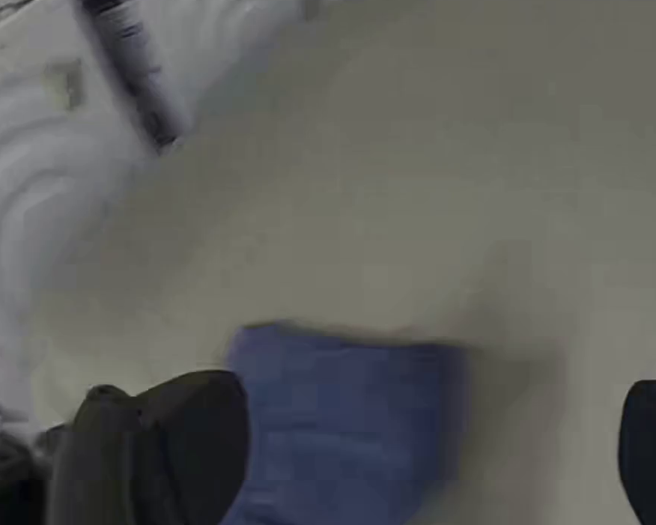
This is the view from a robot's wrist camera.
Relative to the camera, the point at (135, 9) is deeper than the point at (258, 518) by 37.8cm.
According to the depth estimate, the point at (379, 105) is 59.6cm from the camera.
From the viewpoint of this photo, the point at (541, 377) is 31.0cm away.
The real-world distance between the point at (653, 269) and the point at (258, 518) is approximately 40.0cm.
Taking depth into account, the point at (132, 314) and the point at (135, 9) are 55.9cm apart.
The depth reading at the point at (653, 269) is 31.7cm.
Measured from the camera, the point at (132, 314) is 49.7cm away.
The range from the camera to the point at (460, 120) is 52.4cm.
